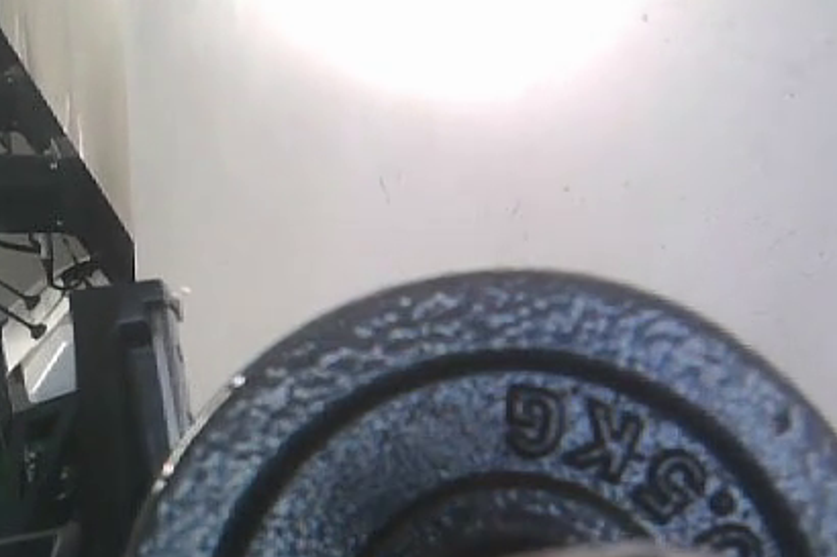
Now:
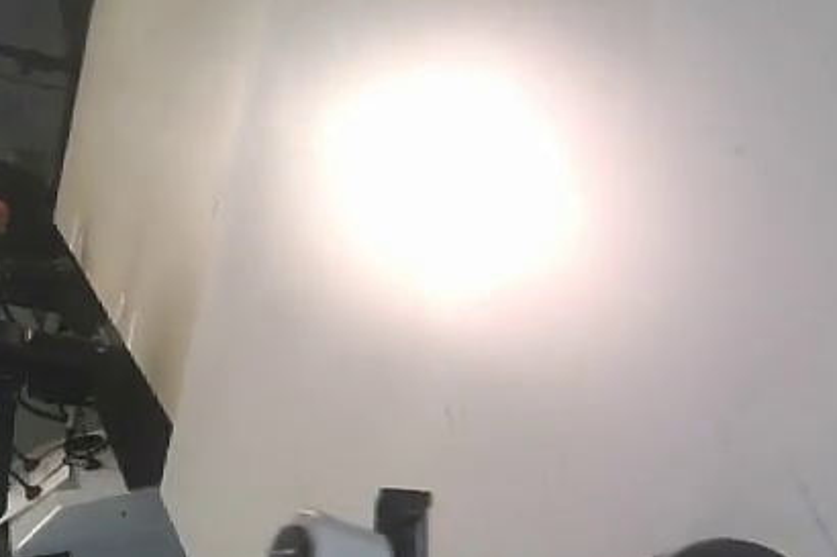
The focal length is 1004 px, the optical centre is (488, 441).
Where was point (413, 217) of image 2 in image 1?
out of view
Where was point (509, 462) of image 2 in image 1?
[464, 226]
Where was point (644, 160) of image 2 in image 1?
out of view
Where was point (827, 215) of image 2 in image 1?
out of view
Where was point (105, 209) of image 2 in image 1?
[35, 0]
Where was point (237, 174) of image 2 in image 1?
out of view
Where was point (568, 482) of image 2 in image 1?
[541, 243]
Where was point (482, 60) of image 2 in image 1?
out of view
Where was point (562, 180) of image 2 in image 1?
out of view
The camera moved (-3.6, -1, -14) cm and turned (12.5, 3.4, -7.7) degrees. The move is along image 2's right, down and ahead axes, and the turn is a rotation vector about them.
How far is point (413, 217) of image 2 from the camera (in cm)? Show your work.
Match in image 1: out of view, so can't triangulate
Depth by eye ≈ 67.1 cm
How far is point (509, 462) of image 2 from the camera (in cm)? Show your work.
Match in image 1: (464, 226)
Lens distortion: small
With the camera's turn undone = (464, 226) rotated by (-12.5, -3.4, 7.7) degrees = (419, 442)
Disparity in x = 419 - 509 = -90 px
Pixels from centre = 419 - 488 = -69 px
Depth = (focal length × move right - pixels from centre × move ahead) / disparity = (1004 × (-3.6) - (-69) × (-14)) / (-90) = (-3614.4 - 966) / (-90) = -4580.4 / (-90) = 50.9 cm
